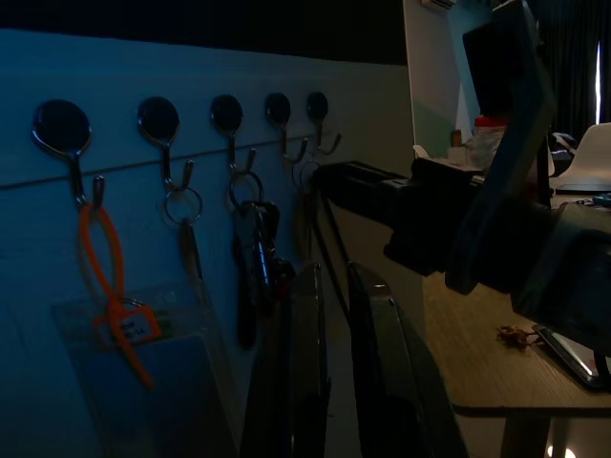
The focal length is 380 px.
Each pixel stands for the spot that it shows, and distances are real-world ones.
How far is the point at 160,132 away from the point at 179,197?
1.07 inches

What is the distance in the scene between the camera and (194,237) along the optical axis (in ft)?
0.537

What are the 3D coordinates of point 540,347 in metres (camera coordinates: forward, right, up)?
(0.446, 0.280, -0.139)

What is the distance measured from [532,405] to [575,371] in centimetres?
7.1

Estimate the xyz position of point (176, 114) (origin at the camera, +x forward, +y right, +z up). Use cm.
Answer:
(15.6, -5.3, 4.8)

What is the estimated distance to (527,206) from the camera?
166mm

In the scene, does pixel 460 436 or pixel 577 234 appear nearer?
pixel 460 436

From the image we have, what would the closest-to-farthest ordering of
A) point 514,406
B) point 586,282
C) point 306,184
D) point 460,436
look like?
point 460,436, point 586,282, point 306,184, point 514,406

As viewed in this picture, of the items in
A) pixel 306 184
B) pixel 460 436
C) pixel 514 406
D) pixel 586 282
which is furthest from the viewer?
pixel 514 406

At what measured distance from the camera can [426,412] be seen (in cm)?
6.5

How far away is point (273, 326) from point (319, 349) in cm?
1.2

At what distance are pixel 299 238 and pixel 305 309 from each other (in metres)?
0.146

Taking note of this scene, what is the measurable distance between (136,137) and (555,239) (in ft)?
0.579

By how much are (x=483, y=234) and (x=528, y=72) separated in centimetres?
6.8

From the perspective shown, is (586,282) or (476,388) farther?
(476,388)

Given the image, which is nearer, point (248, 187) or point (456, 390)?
point (248, 187)

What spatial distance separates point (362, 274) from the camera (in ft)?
0.327

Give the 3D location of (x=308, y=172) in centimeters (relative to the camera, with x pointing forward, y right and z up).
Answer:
(23.4, 0.2, 3.6)

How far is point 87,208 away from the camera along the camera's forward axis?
13.2 centimetres

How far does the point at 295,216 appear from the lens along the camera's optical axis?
0.227 meters

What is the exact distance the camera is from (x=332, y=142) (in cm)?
24.9

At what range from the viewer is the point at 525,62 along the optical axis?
14.5cm

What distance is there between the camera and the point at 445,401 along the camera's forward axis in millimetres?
68
